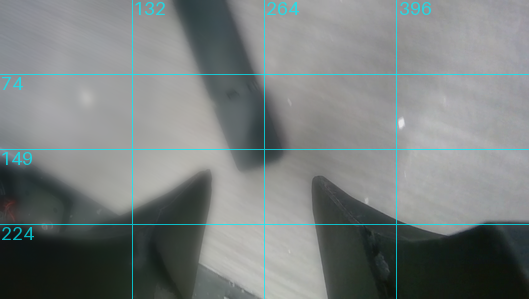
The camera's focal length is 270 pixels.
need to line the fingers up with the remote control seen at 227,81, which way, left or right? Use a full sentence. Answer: Relative to the gripper, the remote control seen at 227,81 is on the left.
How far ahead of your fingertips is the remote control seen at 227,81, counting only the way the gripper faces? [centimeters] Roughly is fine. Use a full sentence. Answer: Counting only the direction the gripper points, the remote control seen at 227,81 is ahead of the jaw tips by 9 cm.
